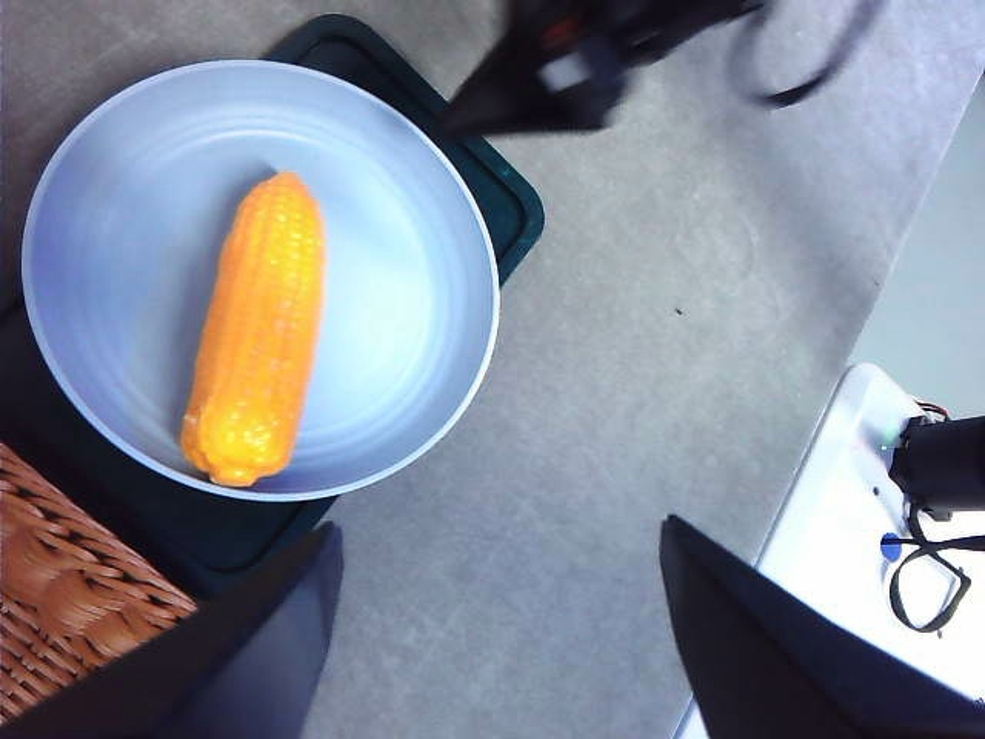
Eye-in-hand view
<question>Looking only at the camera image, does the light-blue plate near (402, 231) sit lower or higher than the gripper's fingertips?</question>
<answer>Higher.</answer>
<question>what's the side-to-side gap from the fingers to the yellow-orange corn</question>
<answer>Left: 3.9 inches.</answer>
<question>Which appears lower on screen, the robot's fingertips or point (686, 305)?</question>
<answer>The robot's fingertips.</answer>
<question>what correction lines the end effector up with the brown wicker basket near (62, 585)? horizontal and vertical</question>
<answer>Left: 6.4 inches / down: 3.6 inches.</answer>
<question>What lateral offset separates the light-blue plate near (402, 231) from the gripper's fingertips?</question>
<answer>Left: 2.2 inches.</answer>
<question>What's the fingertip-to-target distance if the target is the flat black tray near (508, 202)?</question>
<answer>~12.0 inches.</answer>
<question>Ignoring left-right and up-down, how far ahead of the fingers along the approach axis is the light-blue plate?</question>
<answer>~10.5 inches.</answer>
